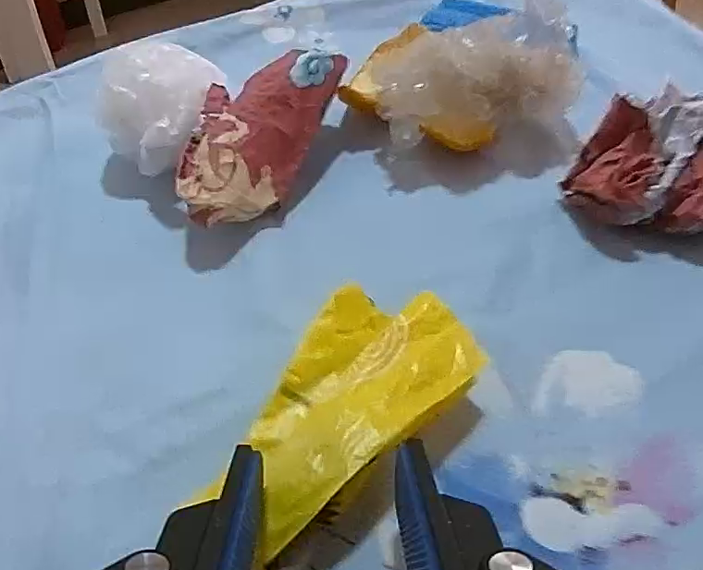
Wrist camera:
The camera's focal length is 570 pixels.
How far off is the spot at column 614, row 188 from whoever took this picture (inches)? Roughly is fine. Answer in a sentence.
The camera is 8 inches from the spot at column 614, row 188.
Pick the farther one: the spot at column 371, row 555 or the spot at column 447, row 254. Answer in a sentence.
The spot at column 447, row 254 sits farther back.
What is the depth value of the spot at column 621, row 553 (inches)? Roughly is fine. Answer in a sentence.
The spot at column 621, row 553 sits about 5 inches away.
Work out how far the spot at column 384, row 420 is from the camera's viewpoint. (in inches) Roughly is fine. Answer in a sentence.
It's roughly 6 inches from the lens.
So how far is the spot at column 358, row 391 from the spot at column 447, row 254 (inches)? Roughly is fine. Tell me briefly.
3 inches
